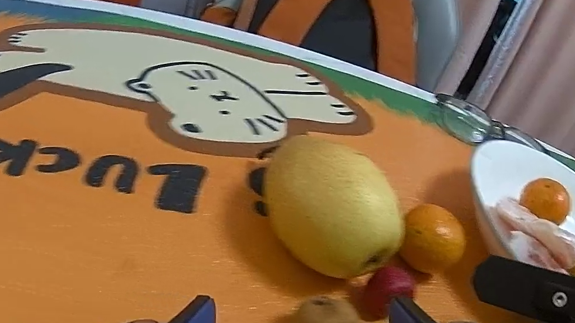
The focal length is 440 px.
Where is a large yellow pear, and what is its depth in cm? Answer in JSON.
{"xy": [332, 204], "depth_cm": 18.8}
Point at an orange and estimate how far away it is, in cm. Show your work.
Position in the image: (433, 244)
Edge pixels: (427, 273), (439, 206)
Span in pixels = sqrt((439 - 427)^2 + (273 - 206)^2) = 68 px
Actual span: about 3.8 cm
Distance = focal length * actual span / span in pixels = 440 * 3.8 / 68 = 24.6 cm
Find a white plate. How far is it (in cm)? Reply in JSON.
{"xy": [501, 165], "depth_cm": 32.1}
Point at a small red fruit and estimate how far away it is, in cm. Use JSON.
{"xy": [391, 281], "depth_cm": 20.2}
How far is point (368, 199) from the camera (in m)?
0.191
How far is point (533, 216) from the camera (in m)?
0.275
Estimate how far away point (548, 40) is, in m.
1.409
